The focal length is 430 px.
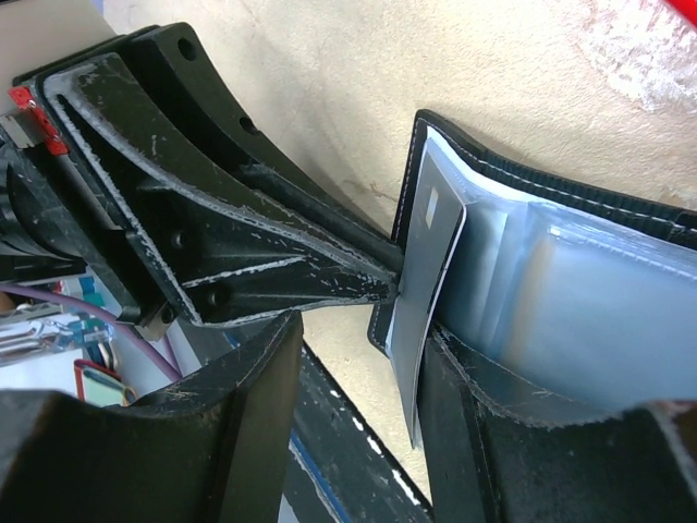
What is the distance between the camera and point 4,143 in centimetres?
12.3

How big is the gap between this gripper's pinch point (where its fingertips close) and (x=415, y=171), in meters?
0.058

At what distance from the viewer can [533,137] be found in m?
0.127

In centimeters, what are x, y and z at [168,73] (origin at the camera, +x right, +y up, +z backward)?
(-6.4, 6.6, -14.5)

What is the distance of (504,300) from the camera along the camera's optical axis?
4.76 inches

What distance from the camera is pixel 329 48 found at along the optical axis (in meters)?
0.189

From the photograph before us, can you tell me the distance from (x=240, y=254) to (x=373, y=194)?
0.063m

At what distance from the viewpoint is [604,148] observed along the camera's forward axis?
113 millimetres

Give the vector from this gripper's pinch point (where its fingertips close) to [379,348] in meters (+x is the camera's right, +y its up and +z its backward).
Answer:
(0.012, -0.018, -0.046)

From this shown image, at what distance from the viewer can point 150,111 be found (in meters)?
0.127

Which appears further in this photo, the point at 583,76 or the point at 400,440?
the point at 400,440

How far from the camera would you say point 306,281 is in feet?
0.508

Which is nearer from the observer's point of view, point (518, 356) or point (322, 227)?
point (518, 356)

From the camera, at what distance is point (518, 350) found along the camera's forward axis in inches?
4.72

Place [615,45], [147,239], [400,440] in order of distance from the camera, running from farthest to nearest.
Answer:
1. [400,440]
2. [147,239]
3. [615,45]

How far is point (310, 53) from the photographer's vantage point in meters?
0.199

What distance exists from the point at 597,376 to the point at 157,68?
0.543ft

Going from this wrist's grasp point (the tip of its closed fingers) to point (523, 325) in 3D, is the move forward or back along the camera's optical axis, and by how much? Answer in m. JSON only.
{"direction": "back", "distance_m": 0.031}

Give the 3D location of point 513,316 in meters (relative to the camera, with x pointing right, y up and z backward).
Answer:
(0.044, -0.014, -0.120)

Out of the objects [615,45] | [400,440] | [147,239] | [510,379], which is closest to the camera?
[510,379]

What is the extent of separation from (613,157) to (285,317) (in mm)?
102

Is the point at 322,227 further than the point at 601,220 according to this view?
Yes

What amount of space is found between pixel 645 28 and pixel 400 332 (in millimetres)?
116

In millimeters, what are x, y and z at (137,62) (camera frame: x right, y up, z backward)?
(-74, 69, -143)

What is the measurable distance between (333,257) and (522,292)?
2.41 inches

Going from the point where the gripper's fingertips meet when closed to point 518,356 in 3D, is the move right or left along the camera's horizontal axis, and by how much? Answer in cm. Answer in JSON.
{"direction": "right", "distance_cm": 4.7}

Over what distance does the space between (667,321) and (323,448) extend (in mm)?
193
